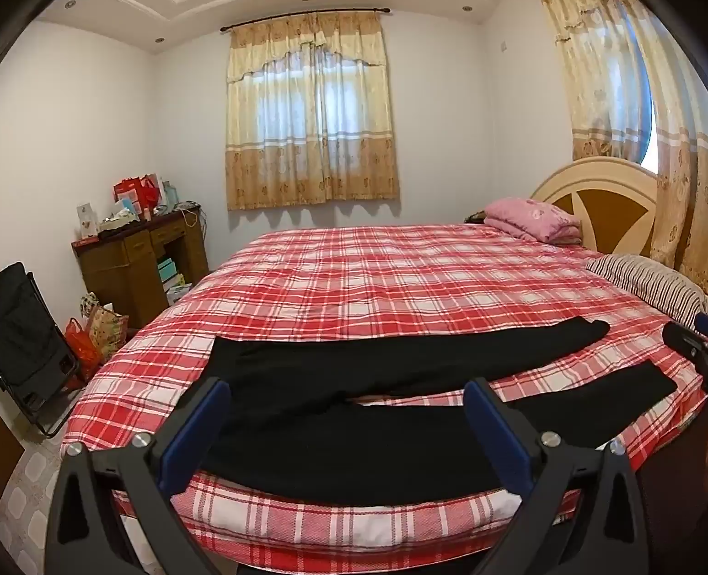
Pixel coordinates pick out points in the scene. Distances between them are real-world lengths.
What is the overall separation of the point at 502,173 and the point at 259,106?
7.371 feet

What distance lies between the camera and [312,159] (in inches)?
85.53

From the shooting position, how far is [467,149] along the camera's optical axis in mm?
2220

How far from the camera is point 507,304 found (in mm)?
648

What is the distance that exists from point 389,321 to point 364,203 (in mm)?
1990

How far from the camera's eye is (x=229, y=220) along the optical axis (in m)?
2.398

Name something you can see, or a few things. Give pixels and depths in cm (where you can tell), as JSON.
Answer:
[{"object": "pink folded quilt", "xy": [531, 218], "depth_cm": 127.3}, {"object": "brown cluttered desk", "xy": [138, 261], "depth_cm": 144.6}, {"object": "red plaid bed", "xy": [376, 284], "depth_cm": 79.0}, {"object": "headboard", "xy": [595, 202]}, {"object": "striped pillow", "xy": [650, 284]}, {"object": "black folding chair", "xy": [24, 335]}]

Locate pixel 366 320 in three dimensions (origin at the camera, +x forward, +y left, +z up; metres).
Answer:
(0.606, -0.026, -0.071)

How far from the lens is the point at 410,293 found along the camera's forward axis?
73.5 cm

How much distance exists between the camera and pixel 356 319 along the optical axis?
61.9cm

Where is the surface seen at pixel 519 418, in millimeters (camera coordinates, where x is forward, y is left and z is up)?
(78, -58, -45)

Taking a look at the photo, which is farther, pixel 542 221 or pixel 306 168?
pixel 306 168

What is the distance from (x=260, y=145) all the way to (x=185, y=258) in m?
1.184

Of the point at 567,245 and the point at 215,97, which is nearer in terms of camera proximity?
the point at 567,245

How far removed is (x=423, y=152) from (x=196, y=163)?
6.884 feet

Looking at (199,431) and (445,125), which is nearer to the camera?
(199,431)

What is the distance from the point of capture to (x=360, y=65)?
1.885 m

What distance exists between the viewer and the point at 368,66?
74.38 inches
